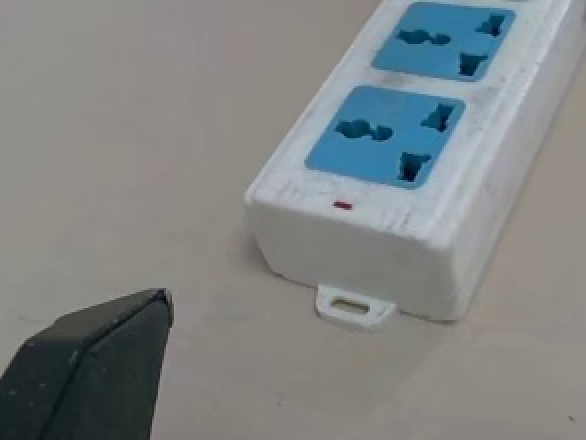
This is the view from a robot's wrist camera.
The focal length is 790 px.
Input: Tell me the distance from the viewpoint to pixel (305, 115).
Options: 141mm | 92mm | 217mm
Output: 217mm
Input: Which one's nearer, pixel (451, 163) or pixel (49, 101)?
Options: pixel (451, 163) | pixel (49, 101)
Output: pixel (451, 163)
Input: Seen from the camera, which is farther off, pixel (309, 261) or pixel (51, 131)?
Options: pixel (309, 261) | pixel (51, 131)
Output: pixel (51, 131)
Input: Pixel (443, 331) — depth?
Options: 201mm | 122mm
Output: 201mm
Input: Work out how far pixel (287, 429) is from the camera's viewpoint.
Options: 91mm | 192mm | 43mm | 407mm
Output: 192mm
